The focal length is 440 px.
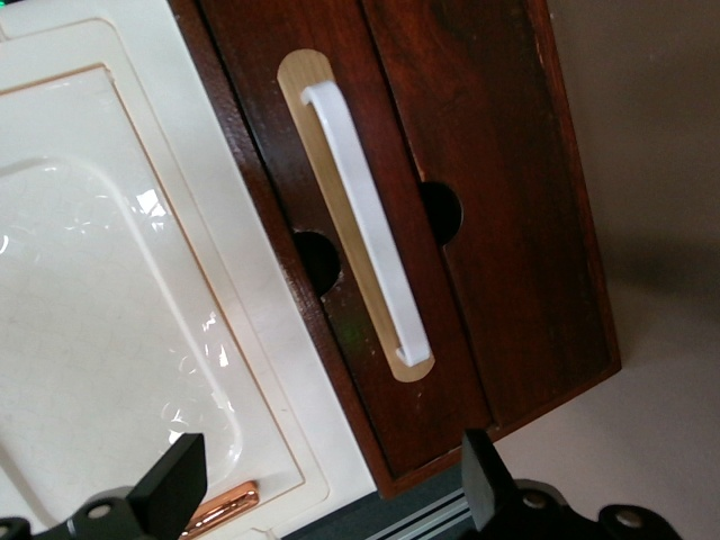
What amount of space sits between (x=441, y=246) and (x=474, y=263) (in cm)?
2.6

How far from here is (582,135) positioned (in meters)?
0.281

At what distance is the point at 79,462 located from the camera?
0.812 feet

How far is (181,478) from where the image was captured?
0.417ft

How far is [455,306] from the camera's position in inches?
11.26

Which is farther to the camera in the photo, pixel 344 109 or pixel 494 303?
pixel 494 303

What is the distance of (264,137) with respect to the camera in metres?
0.238

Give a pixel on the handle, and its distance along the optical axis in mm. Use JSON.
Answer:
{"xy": [367, 226], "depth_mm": 228}

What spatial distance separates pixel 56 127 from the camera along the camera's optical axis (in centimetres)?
21.3

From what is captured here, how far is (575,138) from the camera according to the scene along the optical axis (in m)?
0.285

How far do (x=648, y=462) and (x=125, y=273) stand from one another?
0.416 m

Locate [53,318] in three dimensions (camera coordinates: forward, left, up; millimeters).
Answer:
(229, 164, -22)

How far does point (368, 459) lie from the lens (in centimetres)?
29.4

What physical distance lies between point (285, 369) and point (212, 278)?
7.1cm

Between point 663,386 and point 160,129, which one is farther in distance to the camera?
point 663,386

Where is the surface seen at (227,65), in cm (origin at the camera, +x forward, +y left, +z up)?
(22.6, 7.1, 11.0)

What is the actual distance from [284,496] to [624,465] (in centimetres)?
30.8

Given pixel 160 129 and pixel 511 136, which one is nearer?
pixel 160 129
